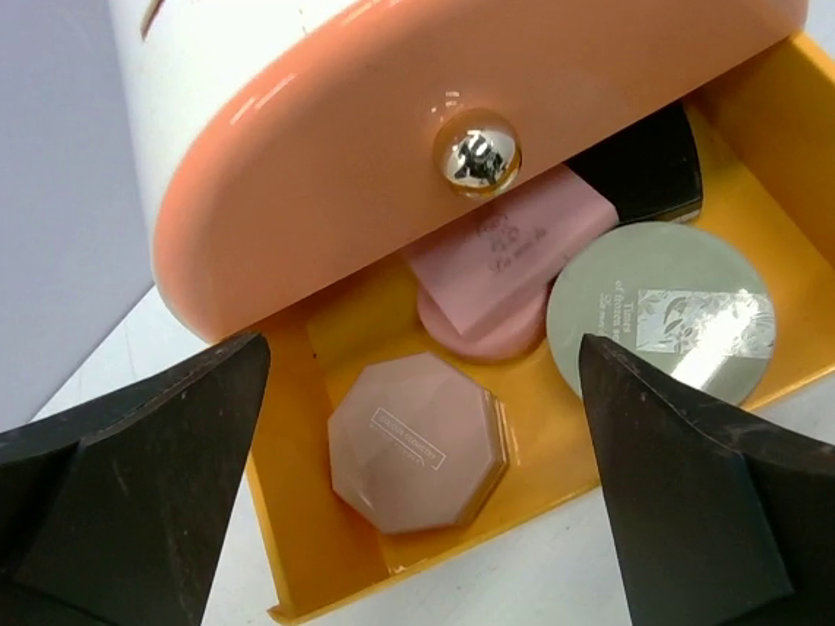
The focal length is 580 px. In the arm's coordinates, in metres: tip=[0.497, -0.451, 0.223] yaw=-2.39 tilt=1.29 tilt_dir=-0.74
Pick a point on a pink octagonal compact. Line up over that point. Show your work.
Pink octagonal compact: at (417, 442)
Spot straight below the gripper: (473, 396)
Gap right in the picture: about -0.020 m
Gap up in the picture: about -0.016 m
Picture right, in the arm's axes = (cos(yaw), sin(yaw)) = (cos(-2.39), sin(-2.39)) = (-0.731, -0.683)
Picture up, in the arm's axes = (-sin(yaw), cos(yaw)) = (0.683, -0.731)
Move = gap right * picture right + gap up * picture up = -0.020 * (-0.731, -0.683) + (-0.016) * (0.683, -0.731) = (0.004, 0.025) m
Target = tip + move = (0.497, -0.451) + (0.004, 0.025) = (0.501, -0.426) m
Distance to move = sqrt(0.004^2 + 0.025^2) = 0.025 m
Lined up to begin with (within 0.02 m)? 0.025 >= 0.02, so no
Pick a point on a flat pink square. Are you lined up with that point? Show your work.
Flat pink square: at (516, 240)
Spot straight below the gripper: (473, 396)
Gap right in the picture: about 0.020 m
Gap up in the picture: about 0.057 m
Picture right, in the arm's axes = (cos(yaw), sin(yaw)) = (cos(-2.39), sin(-2.39)) = (-0.731, -0.683)
Picture up, in the arm's axes = (-sin(yaw), cos(yaw)) = (0.683, -0.731)
Move = gap right * picture right + gap up * picture up = 0.020 * (-0.731, -0.683) + 0.057 * (0.683, -0.731) = (0.024, -0.055) m
Target = tip + move = (0.497, -0.451) + (0.024, -0.055) = (0.521, -0.506) m
Distance to move = sqrt(0.024^2 + (-0.055)^2) = 0.060 m
Lined up (within 0.02 m)? 0.060 >= 0.02, so no
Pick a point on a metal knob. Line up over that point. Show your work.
Metal knob: at (475, 158)
Spot straight below the gripper: (473, 396)
Gap right in the picture: about 0.020 m
Gap up in the picture: about 0.042 m
Picture right, in the arm's axes = (cos(yaw), sin(yaw)) = (cos(-2.39), sin(-2.39)) = (-0.731, -0.683)
Picture up, in the arm's axes = (-sin(yaw), cos(yaw)) = (0.683, -0.731)
Move = gap right * picture right + gap up * picture up = 0.020 * (-0.731, -0.683) + 0.042 * (0.683, -0.731) = (0.014, -0.044) m
Target = tip + move = (0.497, -0.451) + (0.014, -0.044) = (0.511, -0.495) m
Distance to move = sqrt(0.014^2 + (-0.044)^2) = 0.046 m
Lined up to begin with (within 0.02 m)? 0.046 >= 0.02, so no
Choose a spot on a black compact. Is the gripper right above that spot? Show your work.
Black compact: at (641, 163)
Spot straight below the gripper: (473, 396)
Gap right in the picture: about 0.069 m
Gap up in the picture: about 0.091 m
Picture right, in the arm's axes = (cos(yaw), sin(yaw)) = (cos(-2.39), sin(-2.39)) = (-0.731, -0.683)
Picture up, in the arm's axes = (-sin(yaw), cos(yaw)) = (0.683, -0.731)
Move = gap right * picture right + gap up * picture up = 0.069 * (-0.731, -0.683) + 0.091 * (0.683, -0.731) = (0.012, -0.114) m
Target = tip + move = (0.497, -0.451) + (0.012, -0.114) = (0.509, -0.565) m
Distance to move = sqrt(0.012^2 + (-0.114)^2) = 0.115 m
Lined up (within 0.02 m)? 0.115 >= 0.02, so no
